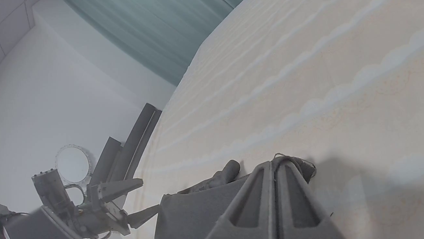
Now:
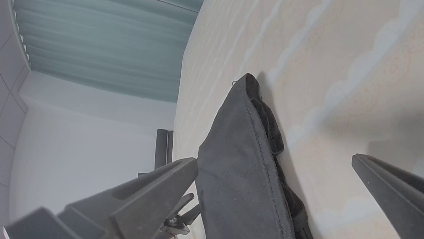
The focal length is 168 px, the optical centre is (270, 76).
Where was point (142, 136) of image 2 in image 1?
[129, 102]
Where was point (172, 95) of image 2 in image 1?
[174, 78]
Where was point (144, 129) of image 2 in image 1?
[134, 99]
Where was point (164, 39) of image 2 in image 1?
[190, 20]
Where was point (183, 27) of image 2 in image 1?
[212, 16]
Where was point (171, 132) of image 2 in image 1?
[158, 112]
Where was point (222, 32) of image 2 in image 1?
[263, 44]
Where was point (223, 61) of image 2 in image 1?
[255, 86]
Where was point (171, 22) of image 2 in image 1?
[203, 6]
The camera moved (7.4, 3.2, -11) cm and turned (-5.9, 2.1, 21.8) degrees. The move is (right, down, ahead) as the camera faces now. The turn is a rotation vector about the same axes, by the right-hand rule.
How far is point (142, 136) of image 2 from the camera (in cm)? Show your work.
Match in image 1: (129, 102)
Lens distortion: too large to triangulate
Depth by eye ≈ 206.3 cm
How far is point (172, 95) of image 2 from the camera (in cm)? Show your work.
Match in image 1: (174, 78)
Lens distortion: too large to triangulate
Depth by eye ≈ 233.5 cm
